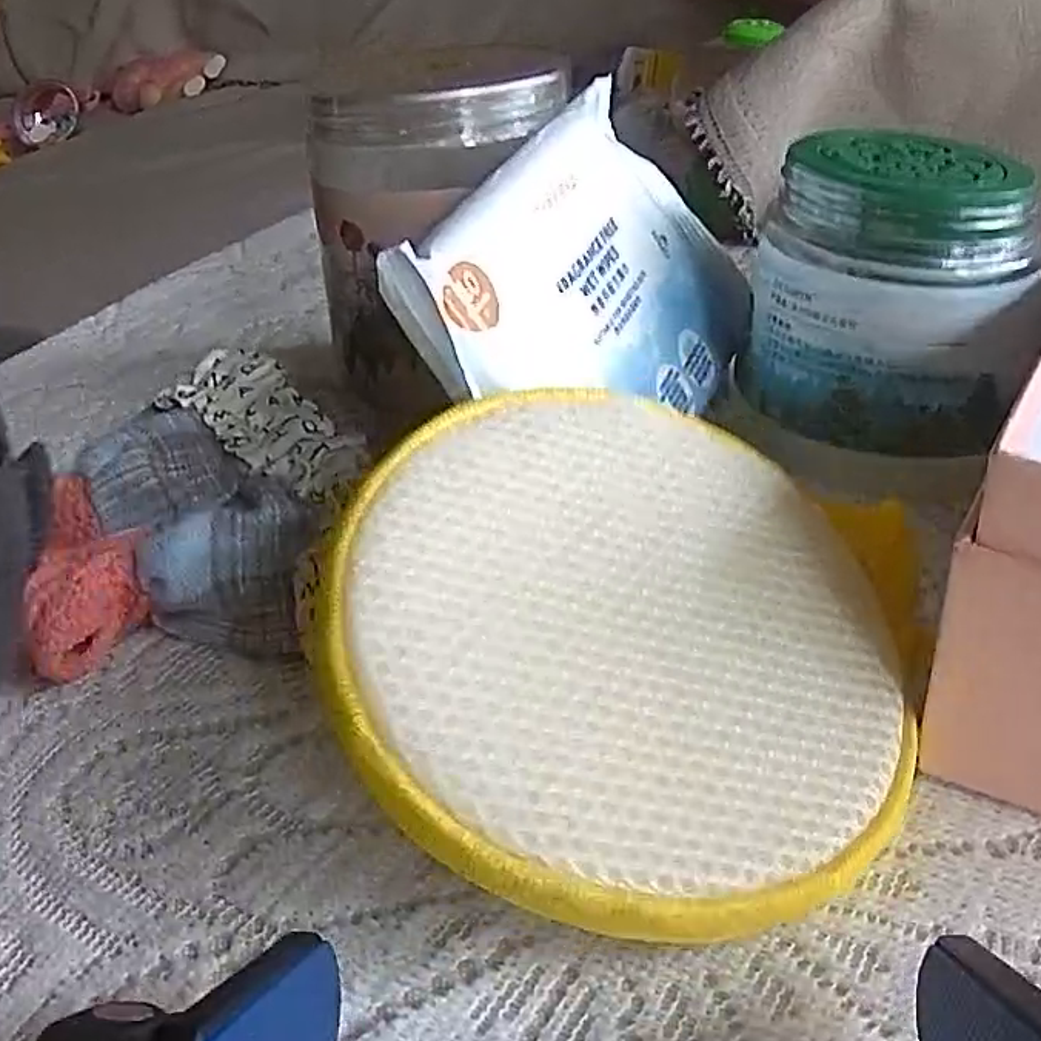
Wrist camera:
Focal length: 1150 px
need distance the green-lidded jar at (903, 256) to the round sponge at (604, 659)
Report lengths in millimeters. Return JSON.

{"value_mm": 130}

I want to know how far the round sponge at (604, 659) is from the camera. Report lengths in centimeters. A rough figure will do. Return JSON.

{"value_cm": 19}

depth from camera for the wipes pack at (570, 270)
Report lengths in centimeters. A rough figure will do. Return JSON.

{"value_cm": 25}

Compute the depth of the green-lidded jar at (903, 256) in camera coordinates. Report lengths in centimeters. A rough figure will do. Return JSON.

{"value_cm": 25}

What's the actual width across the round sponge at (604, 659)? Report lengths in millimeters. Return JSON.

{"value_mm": 107}

